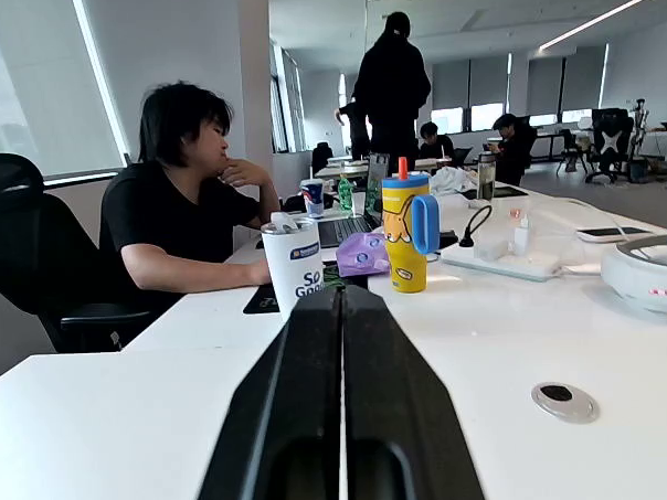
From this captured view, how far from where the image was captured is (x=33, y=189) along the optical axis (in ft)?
3.428

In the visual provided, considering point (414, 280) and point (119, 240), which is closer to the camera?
point (414, 280)

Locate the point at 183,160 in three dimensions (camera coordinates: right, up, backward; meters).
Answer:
(-0.424, 0.252, -0.977)

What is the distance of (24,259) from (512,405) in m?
1.262

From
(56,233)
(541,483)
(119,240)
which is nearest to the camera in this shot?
(541,483)

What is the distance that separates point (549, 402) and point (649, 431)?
0.283 feet

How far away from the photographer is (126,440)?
357mm

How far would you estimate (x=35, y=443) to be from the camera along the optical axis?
0.362m

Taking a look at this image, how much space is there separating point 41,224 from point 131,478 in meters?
1.050

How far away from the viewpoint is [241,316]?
0.650 meters

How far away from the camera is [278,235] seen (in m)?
0.511

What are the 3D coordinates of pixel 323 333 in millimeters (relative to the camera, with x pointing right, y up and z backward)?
(-2, -17, -68)

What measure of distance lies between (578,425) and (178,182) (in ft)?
3.402

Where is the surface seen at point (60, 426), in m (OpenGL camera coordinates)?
(-0.326, -0.211, -0.388)

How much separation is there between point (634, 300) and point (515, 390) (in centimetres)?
27.1

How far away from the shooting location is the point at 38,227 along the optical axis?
1027mm

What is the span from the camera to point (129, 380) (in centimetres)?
47.2

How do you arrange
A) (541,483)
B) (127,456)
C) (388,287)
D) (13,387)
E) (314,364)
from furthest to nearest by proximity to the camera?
(388,287)
(13,387)
(127,456)
(541,483)
(314,364)

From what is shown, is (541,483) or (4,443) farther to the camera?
(4,443)

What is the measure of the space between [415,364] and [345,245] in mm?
689

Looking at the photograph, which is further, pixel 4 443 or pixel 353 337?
pixel 4 443

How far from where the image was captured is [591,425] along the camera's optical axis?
0.321 m

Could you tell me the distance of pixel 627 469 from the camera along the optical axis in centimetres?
27.0
